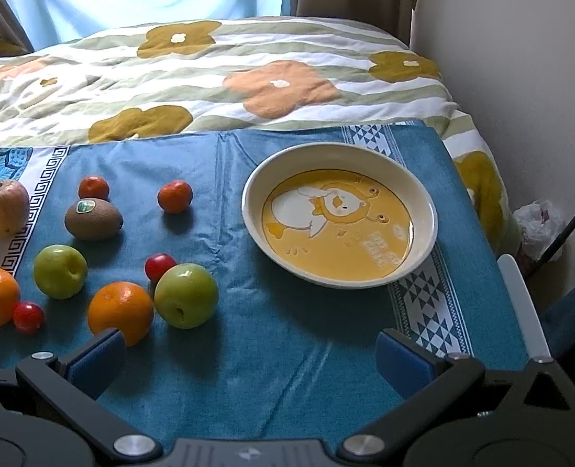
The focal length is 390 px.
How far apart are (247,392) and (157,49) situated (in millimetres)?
1169

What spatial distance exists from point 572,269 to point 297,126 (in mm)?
751

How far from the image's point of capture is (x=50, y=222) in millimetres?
401

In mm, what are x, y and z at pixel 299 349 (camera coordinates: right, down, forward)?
(12, 98, 322)

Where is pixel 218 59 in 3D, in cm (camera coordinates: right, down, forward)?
(-19.5, -51.4, 106.1)

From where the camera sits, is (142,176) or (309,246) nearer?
(309,246)

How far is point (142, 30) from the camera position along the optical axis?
1.195 meters

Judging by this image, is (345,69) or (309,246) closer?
(309,246)

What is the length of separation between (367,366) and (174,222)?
247 mm

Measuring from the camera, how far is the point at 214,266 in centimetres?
37.2

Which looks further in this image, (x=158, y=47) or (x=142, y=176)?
(x=158, y=47)

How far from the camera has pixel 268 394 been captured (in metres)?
0.293

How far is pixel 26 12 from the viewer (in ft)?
4.133

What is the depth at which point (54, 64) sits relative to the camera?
1.047m

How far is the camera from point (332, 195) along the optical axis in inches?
17.28

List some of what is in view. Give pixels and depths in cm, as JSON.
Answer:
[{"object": "blue cloth", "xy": [253, 384], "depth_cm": 29.8}, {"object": "green apple", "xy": [186, 295], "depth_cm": 30.6}, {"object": "empty cream-and-yellow duck bowl", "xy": [340, 214], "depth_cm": 42.0}]

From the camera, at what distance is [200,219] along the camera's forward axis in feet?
1.359

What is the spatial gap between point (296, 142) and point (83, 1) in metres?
1.485
